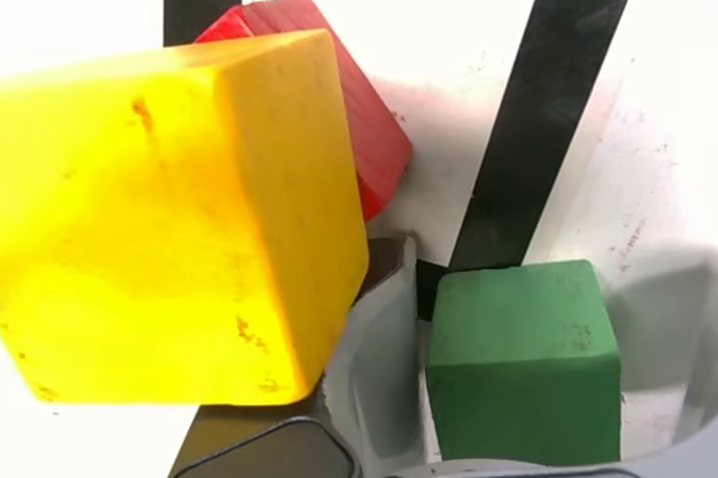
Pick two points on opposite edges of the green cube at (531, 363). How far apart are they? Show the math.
Physical size ≈ 3.9 cm
Endpoints: (425, 363), (619, 363)
Size in the image = 619 − 425 = 194 px
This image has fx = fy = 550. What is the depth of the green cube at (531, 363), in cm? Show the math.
Depth = focal length × physical size ÷ size in the image = 550 × 3.9 ÷ 194 = 11.1 cm
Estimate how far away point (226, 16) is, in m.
0.09
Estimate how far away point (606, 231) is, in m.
0.14
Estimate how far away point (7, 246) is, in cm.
6.1
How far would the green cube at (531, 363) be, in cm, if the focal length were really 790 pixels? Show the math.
Depth = focal length × physical size ÷ size in the image = 790 × 3.9 ÷ 194 = 15.9 cm
